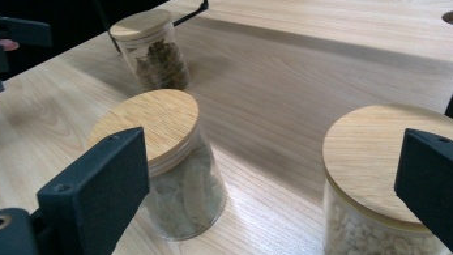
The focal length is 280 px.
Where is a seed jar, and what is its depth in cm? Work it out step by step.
Position in the image: (184, 202)
Endpoints: (126, 100), (216, 219)
Apparent span = √((216 − 126)² + (219 − 100)²) = 149 px
Physical span ≈ 10.3 cm
Depth = focal length × physical span ÷ apparent span = 280 × 10.3 ÷ 149 = 19.4 cm
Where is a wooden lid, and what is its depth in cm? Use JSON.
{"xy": [161, 110], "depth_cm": 17.4}
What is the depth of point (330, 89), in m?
0.298
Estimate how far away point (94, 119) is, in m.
0.335
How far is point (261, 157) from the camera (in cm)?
24.5
